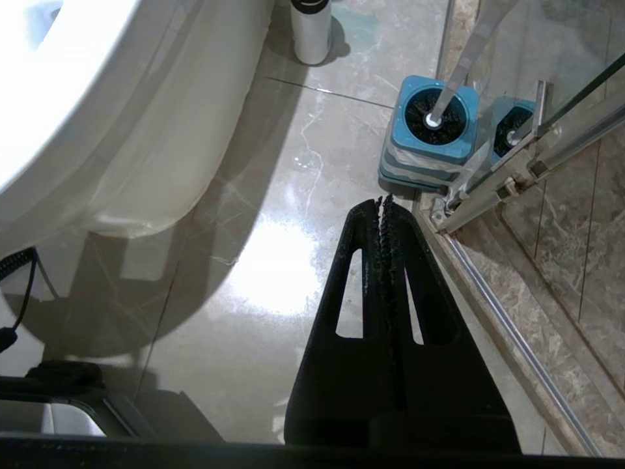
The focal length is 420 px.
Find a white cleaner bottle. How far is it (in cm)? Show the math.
Location: (310, 43)
Edge pixels: (293, 32), (330, 32)
Span in pixels = 330 - 293 = 37 px
True span ≈ 5.8 cm
Distance = focal length × true span / span in pixels = 420 × 5.8 / 37 = 65.8 cm
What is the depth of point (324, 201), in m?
0.68
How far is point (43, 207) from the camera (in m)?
0.29
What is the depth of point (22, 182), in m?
0.26
